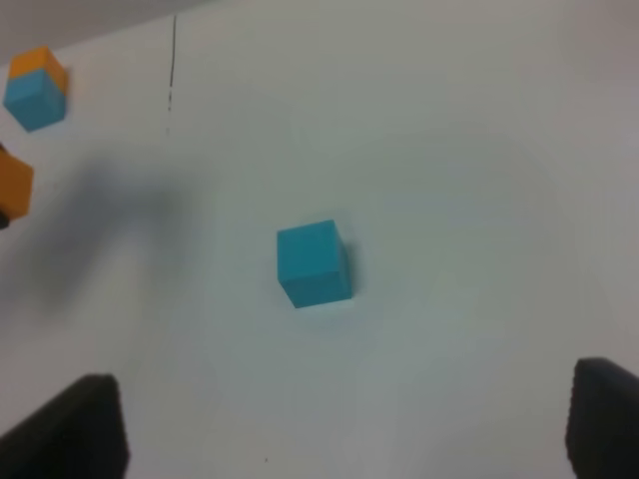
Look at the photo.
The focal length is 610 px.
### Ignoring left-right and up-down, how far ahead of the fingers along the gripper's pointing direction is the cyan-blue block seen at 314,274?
22.7 centimetres.

